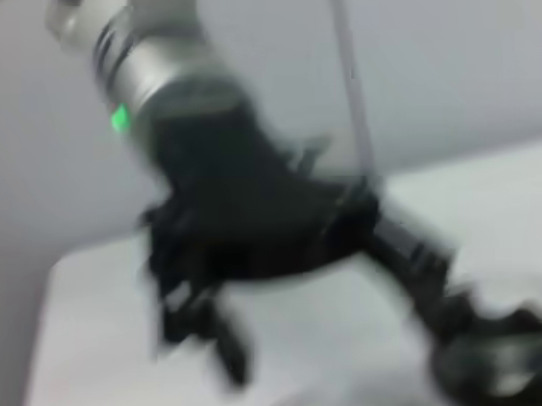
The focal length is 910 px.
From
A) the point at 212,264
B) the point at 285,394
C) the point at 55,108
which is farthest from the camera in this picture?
the point at 55,108

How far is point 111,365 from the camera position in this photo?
1.847ft

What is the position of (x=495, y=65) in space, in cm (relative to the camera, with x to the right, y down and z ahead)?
(20.8, -12.7, 85.3)

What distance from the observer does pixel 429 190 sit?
2.456 feet

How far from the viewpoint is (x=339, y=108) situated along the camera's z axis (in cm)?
85.6

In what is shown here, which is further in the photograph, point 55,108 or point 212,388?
point 55,108

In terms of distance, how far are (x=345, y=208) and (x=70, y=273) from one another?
15.93 inches

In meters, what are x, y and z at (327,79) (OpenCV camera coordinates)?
(0.052, -0.114, 0.846)

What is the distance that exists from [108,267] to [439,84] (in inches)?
13.89

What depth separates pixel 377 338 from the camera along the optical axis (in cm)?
52.6

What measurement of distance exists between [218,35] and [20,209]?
0.799 ft

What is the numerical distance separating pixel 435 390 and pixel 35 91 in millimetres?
497

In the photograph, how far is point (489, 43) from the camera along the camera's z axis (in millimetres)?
846

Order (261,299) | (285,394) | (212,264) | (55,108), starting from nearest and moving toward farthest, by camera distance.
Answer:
(212,264), (285,394), (261,299), (55,108)

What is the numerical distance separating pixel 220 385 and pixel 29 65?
414 mm

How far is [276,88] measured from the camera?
33.22 inches

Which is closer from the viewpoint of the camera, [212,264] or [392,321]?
[212,264]

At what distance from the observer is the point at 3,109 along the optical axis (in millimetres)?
817

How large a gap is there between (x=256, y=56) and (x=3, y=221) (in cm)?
27.9

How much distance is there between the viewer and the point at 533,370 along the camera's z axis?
1.312ft

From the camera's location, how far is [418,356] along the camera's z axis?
1.630 ft

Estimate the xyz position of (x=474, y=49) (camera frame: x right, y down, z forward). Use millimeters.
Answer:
(187, -141, 846)

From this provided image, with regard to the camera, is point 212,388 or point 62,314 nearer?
point 212,388
